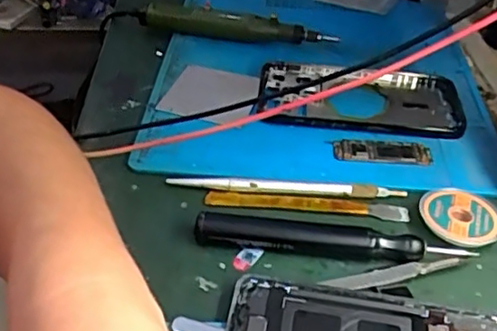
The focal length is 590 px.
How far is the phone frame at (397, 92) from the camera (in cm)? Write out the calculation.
Edge pixels: (257, 92), (463, 110)
Physical size parallel to the image plane ~ 15.5 cm
Apparent size = sqrt((463 - 257)**2 + (110 - 92)**2) = 207 px
Depth = focal length * physical size / apparent size = 590 * 15.5 / 207 = 44.2 cm
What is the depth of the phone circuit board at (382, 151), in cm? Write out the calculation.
Edge pixels: (332, 149), (431, 154)
Physical size parallel to the image plane ~ 6.6 cm
Apparent size = sqrt((431 - 332)**2 + (154 - 149)**2) = 99 px
Depth = focal length * physical size / apparent size = 590 * 6.6 / 99 = 39.3 cm
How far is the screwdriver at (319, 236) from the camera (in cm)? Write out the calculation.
Edge pixels: (195, 226), (477, 256)
Physical size parallel to the image plane ~ 15.6 cm
Apparent size = sqrt((477 - 195)**2 + (256 - 226)**2) = 284 px
Depth = focal length * physical size / apparent size = 590 * 15.6 / 284 = 32.4 cm
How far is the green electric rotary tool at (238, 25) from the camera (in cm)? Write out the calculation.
Edge pixels: (139, 14), (339, 39)
Physical size parallel to the image plane ~ 17.6 cm
Apparent size = sqrt((339 - 139)**2 + (39 - 14)**2) = 202 px
Depth = focal length * physical size / apparent size = 590 * 17.6 / 202 = 51.4 cm
